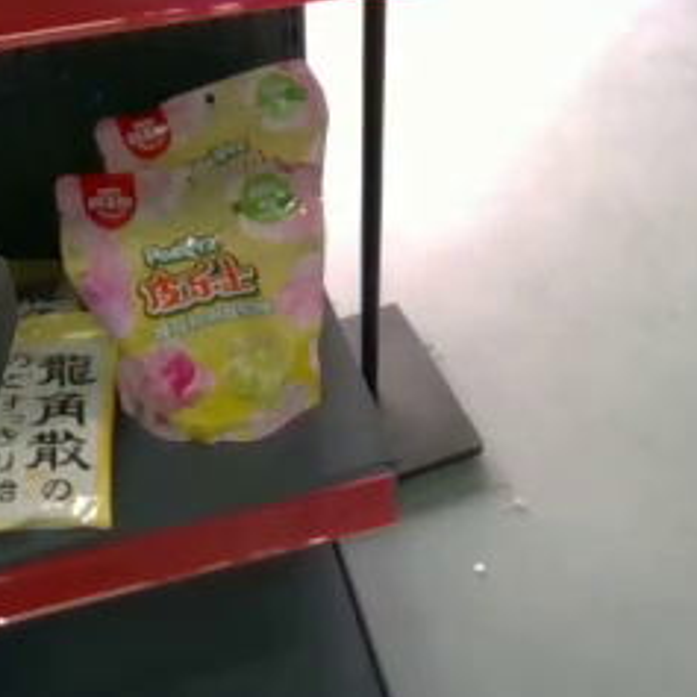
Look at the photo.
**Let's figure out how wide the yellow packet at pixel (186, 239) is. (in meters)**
0.157 m

